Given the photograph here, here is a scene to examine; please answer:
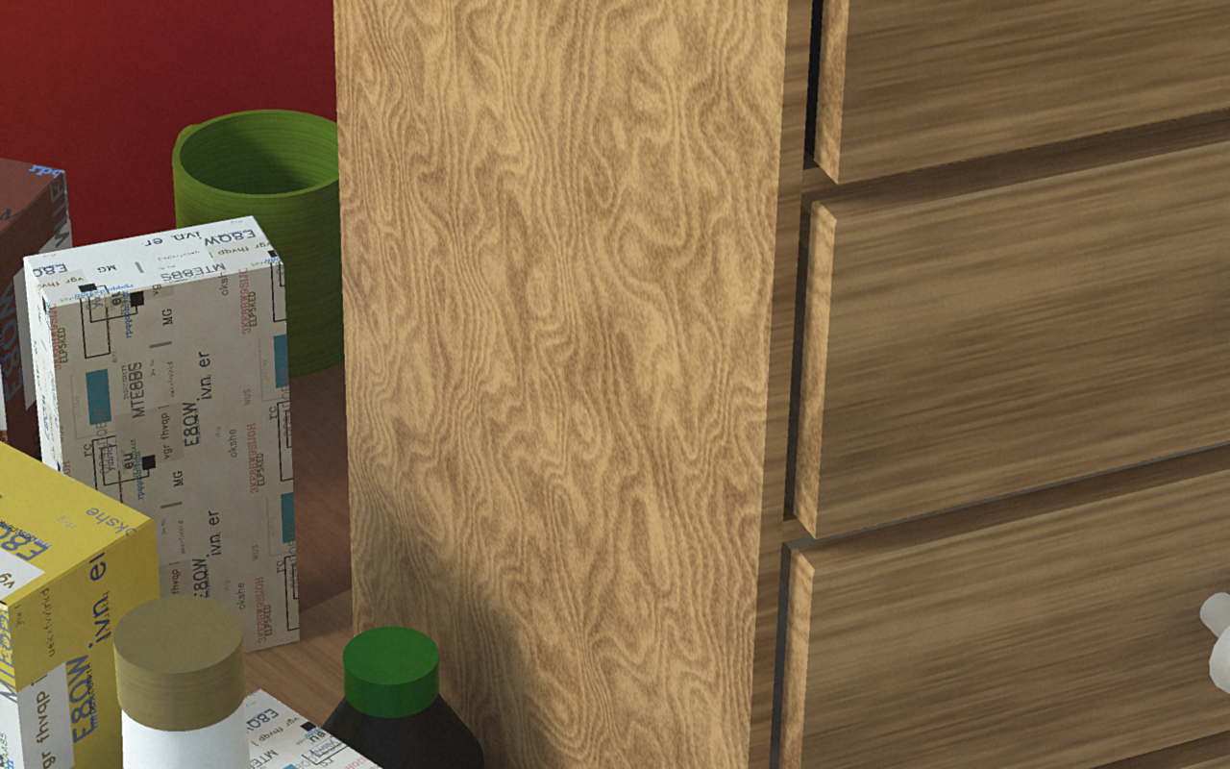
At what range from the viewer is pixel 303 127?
141.7 cm

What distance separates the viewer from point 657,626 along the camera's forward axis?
2.855 feet

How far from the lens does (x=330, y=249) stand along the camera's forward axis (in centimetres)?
137.9

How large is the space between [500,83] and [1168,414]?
215 millimetres

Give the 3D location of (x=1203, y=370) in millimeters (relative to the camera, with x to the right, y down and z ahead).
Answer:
(147, -3, 806)

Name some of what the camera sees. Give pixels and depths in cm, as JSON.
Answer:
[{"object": "box", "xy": [179, 405], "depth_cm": 116.4}]

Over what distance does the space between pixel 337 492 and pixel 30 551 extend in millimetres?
408

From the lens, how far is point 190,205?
4.491ft

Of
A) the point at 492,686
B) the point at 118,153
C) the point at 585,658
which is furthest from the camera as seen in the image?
the point at 118,153

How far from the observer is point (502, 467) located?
0.969 m

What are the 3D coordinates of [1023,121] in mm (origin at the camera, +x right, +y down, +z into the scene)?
(94, -60, 741)

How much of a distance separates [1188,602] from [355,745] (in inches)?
11.30

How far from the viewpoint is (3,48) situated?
4.614 ft

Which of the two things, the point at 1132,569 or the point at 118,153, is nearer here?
the point at 1132,569

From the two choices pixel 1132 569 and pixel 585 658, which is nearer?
pixel 1132 569

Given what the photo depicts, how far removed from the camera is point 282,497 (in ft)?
3.947

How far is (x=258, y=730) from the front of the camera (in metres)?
0.953

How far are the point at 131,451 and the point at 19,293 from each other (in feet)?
0.329
